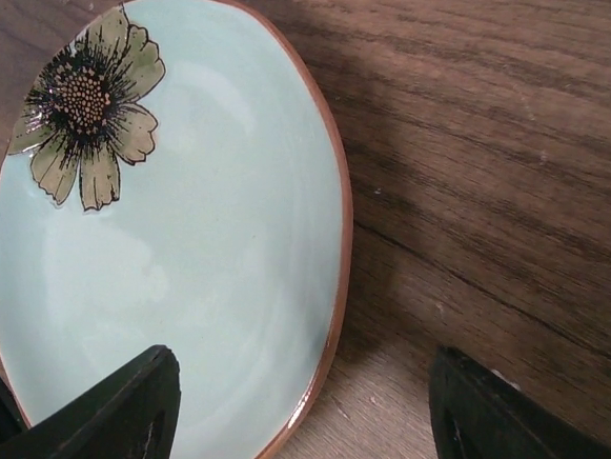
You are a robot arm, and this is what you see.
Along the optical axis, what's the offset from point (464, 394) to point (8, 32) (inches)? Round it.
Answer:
7
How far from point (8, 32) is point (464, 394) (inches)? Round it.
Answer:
13
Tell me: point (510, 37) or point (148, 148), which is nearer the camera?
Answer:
point (510, 37)
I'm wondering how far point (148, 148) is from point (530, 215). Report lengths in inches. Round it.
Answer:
6
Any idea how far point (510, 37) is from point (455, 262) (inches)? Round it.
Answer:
3
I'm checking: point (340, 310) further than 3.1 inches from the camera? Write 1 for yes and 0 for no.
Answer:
1
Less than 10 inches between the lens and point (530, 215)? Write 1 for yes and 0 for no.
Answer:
1
